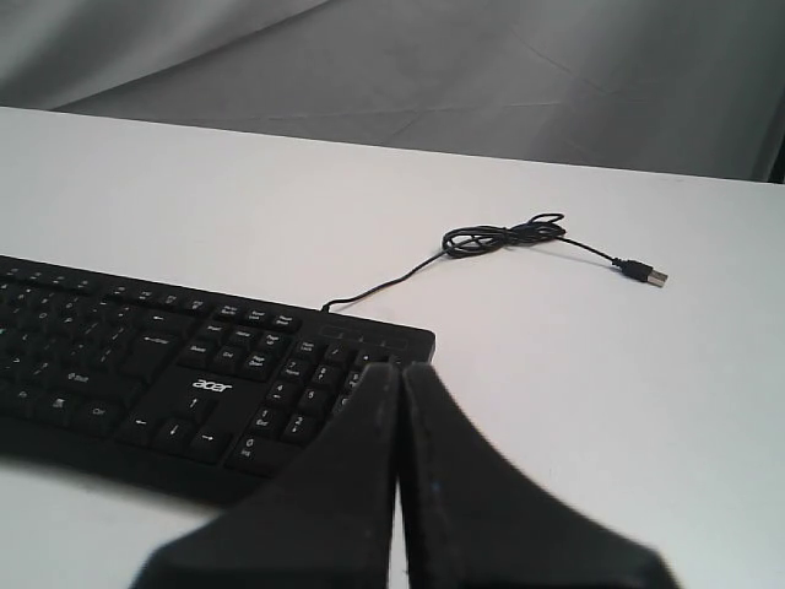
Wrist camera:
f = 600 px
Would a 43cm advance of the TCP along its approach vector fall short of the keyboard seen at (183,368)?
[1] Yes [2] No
[2]
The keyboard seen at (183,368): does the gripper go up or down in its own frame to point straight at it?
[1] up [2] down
[2]
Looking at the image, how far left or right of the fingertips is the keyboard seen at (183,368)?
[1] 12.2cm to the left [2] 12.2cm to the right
[1]
